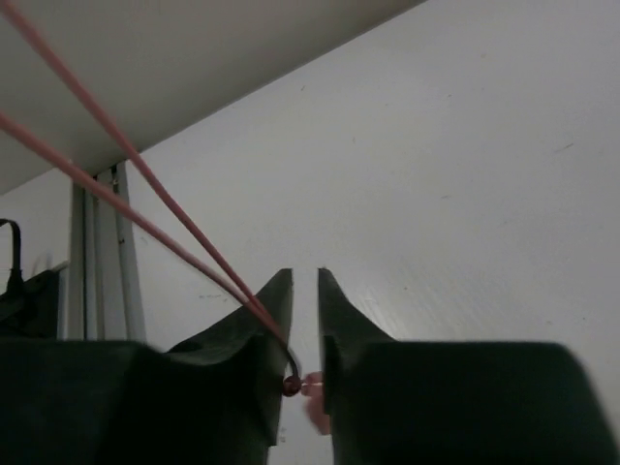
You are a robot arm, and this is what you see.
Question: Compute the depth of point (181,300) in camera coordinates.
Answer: approximately 13 in

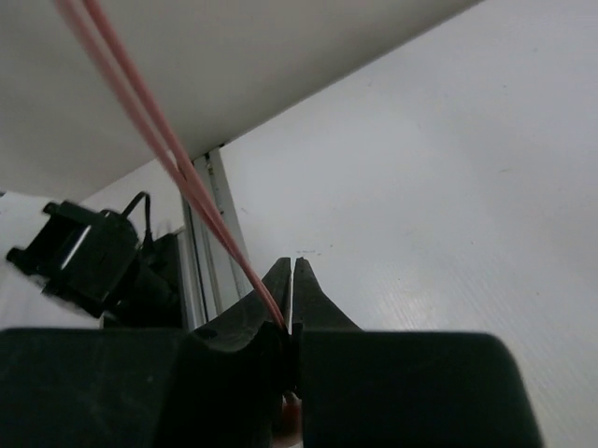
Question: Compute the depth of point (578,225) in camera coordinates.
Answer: approximately 12 in

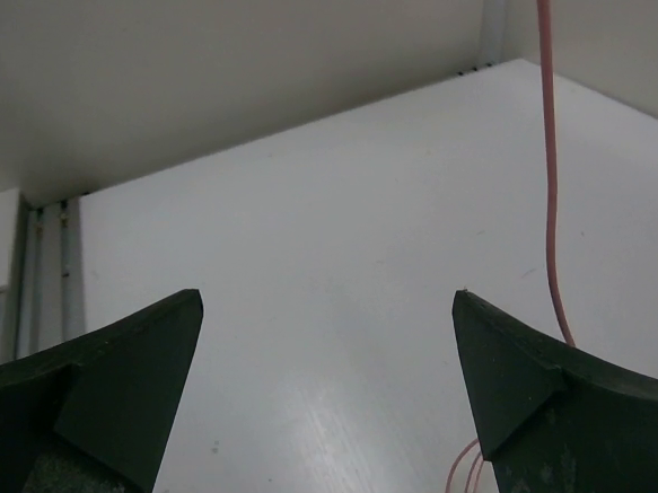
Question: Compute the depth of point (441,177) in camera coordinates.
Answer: approximately 20 in

